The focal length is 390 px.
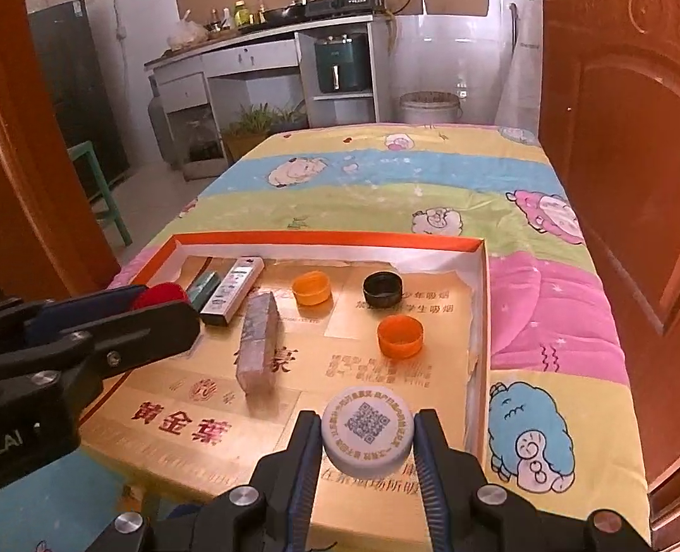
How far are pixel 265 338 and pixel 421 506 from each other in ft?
0.482

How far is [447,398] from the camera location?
0.216 m

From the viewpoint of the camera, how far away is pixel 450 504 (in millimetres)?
71

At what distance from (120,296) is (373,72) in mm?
1703

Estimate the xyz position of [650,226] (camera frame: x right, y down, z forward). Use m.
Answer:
(0.532, -0.105, 0.510)

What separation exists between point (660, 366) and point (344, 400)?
2.204 ft

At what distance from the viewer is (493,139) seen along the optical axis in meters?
0.563

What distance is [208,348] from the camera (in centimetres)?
28.4

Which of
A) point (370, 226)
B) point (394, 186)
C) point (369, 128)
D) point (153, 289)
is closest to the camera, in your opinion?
point (153, 289)

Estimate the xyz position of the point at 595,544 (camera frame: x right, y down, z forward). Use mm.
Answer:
(49, 51, 49)

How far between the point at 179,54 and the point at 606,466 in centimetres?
212.9

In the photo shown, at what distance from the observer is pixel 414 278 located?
1.025ft

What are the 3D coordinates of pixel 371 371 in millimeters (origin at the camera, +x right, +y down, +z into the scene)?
(20, 61, 243)

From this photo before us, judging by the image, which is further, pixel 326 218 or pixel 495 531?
pixel 326 218

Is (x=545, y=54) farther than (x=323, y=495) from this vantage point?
Yes

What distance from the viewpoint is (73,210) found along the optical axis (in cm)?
35.4

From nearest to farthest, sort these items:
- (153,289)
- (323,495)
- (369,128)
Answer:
(153,289), (323,495), (369,128)

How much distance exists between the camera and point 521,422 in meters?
0.200

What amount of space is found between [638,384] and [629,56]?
0.615 m

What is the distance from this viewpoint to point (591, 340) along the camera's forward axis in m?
0.235

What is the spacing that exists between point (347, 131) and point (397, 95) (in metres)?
1.490

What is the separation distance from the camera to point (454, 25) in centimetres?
168.6

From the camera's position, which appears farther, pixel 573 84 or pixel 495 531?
pixel 573 84
